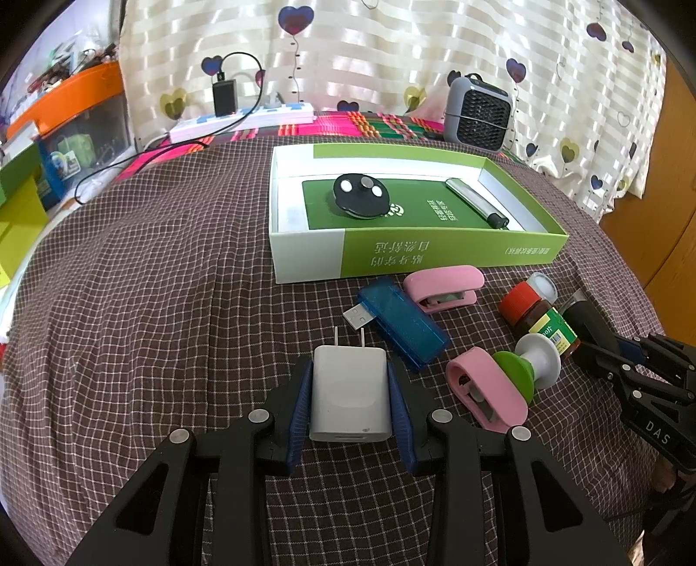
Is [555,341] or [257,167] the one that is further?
[257,167]

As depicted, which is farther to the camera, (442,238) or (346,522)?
(442,238)

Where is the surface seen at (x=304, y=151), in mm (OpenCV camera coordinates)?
(-40, -136, 224)

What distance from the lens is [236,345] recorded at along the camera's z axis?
0.424ft

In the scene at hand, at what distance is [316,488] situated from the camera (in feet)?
0.294

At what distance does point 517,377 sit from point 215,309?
0.536 ft

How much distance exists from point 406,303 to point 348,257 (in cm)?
4.0

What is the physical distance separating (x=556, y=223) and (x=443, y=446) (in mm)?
227

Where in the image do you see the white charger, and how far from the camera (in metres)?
[349,394], 0.102 metres

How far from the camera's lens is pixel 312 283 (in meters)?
0.157

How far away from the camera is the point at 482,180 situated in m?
0.272

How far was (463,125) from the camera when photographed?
33.3 centimetres

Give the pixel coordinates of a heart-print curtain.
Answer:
[392,65]

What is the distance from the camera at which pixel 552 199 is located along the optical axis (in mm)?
317

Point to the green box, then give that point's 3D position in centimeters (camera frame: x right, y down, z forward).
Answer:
(413, 257), at (4.0, -2.3, 15.6)

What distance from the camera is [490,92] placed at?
284 millimetres

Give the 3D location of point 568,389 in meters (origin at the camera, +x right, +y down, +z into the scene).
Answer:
(0.145, 0.061, 0.123)

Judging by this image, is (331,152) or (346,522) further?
(331,152)

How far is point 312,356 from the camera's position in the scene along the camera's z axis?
0.129 metres

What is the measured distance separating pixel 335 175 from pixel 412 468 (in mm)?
250
